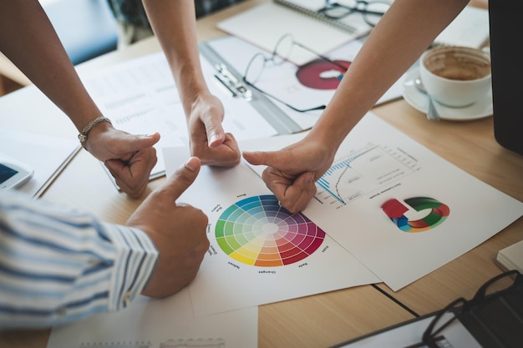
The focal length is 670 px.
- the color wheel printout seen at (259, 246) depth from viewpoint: 801 millimeters.
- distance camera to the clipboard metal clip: 1055 millimeters.
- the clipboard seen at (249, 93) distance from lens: 1036 millimeters.
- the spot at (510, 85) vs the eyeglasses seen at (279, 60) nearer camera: The spot at (510, 85).
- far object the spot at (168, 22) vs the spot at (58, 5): The spot at (58, 5).
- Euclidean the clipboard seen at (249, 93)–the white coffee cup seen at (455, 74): 311 millimeters.
